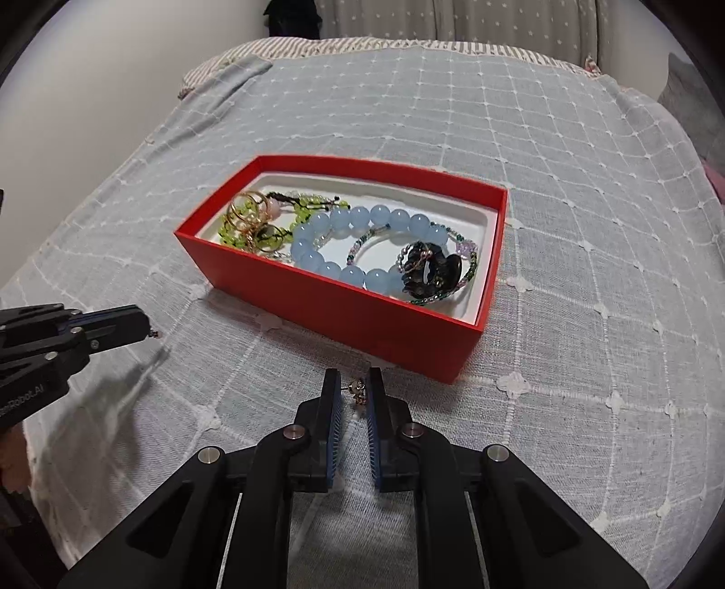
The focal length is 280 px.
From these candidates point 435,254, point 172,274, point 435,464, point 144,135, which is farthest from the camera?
point 144,135

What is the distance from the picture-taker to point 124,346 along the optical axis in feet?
0.53

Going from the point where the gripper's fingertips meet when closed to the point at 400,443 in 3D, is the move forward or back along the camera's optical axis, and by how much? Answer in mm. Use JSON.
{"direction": "back", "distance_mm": 55}

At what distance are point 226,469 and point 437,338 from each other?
8.5cm

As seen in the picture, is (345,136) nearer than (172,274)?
No

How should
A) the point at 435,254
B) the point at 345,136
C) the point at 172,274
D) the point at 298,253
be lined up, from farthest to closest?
the point at 345,136
the point at 172,274
the point at 298,253
the point at 435,254

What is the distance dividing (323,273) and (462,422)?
0.10 metres

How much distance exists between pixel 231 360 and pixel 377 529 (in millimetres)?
121

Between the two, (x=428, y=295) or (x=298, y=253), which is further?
(x=298, y=253)

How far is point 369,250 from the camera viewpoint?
0.470ft

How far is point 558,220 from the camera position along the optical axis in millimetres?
201

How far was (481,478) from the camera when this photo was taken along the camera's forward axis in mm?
62

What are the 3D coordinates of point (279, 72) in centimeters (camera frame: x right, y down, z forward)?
(-23.4, -73.4, 62.2)

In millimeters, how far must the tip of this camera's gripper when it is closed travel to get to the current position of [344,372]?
15

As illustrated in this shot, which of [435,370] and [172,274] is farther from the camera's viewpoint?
[172,274]

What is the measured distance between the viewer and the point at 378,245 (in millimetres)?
145

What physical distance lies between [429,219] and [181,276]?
19.5 centimetres

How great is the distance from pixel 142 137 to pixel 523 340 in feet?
4.37

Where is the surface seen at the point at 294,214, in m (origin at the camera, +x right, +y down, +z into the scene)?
(-0.037, -0.057, 0.165)

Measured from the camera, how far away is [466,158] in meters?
0.28

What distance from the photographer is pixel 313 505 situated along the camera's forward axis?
4.05 inches

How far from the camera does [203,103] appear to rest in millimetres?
584

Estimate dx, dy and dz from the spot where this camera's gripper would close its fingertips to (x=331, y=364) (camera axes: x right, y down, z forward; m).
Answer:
(-0.013, -0.006, 0.017)

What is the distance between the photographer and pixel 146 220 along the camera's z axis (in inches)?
11.05

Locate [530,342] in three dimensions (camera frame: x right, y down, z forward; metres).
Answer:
(0.102, 0.021, 0.138)

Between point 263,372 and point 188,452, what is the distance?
0.07m

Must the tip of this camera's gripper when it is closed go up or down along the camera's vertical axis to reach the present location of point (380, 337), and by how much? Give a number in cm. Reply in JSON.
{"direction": "up", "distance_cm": 2.2}
